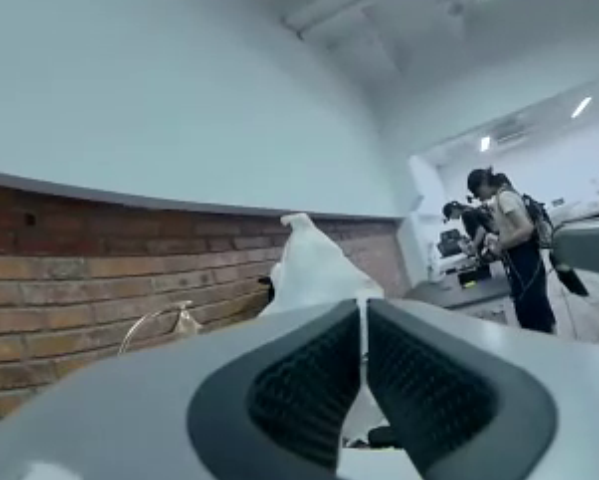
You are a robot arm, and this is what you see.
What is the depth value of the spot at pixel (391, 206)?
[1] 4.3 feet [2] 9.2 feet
2
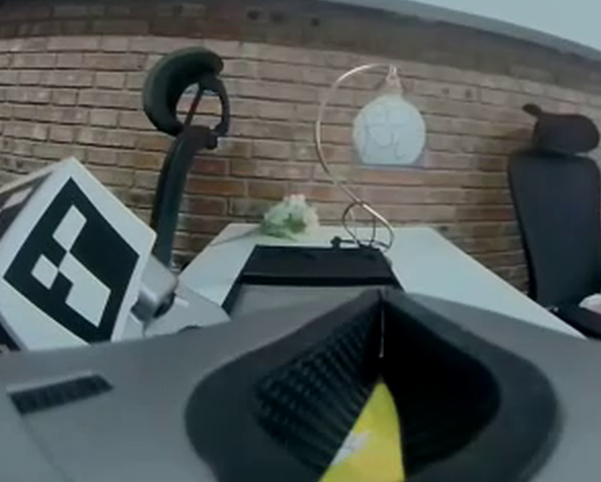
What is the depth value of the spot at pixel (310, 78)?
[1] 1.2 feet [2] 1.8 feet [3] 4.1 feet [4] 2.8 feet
4
